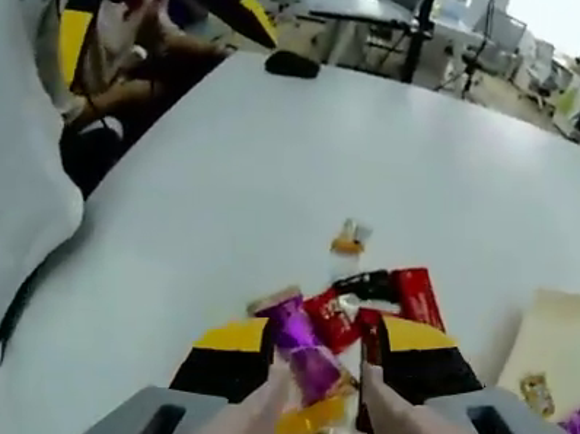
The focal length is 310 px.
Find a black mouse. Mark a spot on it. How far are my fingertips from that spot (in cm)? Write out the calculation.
Where the fingertips would meet: pixel (351, 303), depth ≈ 12.8 cm
Black mouse: pixel (283, 63), depth ≈ 51.8 cm
Ahead = object depth - fingertip depth = 51.8 - 12.8 = 39.0 cm
Right of the fingertips ≈ -8.6 cm
Down from the fingertips ≈ -25.8 cm
Total distance = sqrt(ahead^2 + right^2 + down^2) = sqrt(39.0^2 + (-8.6)^2 + (-25.8)^2) = 47.5 cm
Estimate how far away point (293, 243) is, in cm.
25.3
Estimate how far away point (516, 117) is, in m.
2.845
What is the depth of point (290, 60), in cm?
52.6
